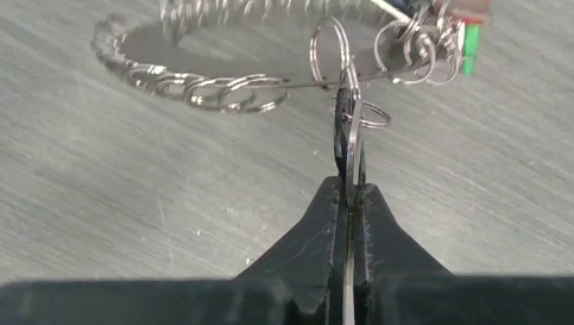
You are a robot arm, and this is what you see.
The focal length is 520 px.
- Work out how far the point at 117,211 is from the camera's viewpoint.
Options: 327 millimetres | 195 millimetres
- 327 millimetres
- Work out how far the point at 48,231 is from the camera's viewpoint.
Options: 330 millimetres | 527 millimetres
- 330 millimetres
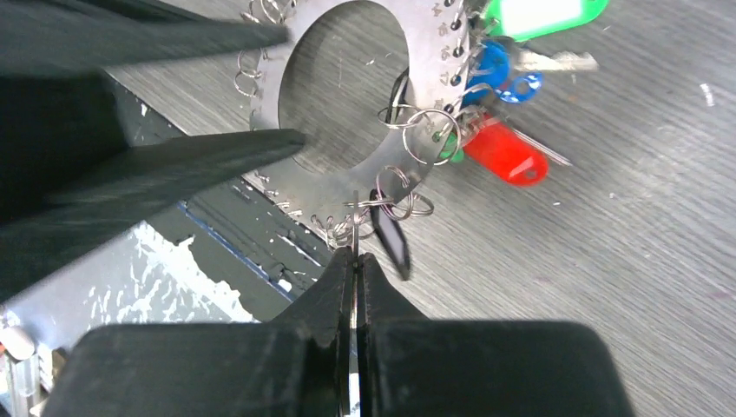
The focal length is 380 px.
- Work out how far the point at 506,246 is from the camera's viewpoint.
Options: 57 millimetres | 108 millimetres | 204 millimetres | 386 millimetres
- 204 millimetres
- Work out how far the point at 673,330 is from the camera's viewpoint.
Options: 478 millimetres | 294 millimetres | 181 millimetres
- 181 millimetres
